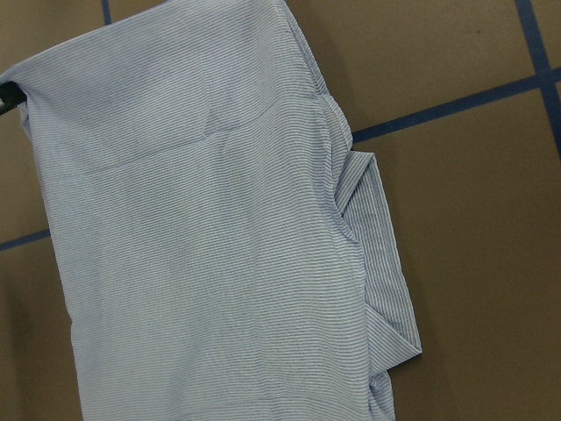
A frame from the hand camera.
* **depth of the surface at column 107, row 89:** 42.7 centimeters
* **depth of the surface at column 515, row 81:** 30.5 centimeters
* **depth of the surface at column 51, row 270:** 49.4 centimeters
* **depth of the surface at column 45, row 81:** 43.3 centimeters
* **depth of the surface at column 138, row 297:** 43.3 centimeters
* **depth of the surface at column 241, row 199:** 38.6 centimeters
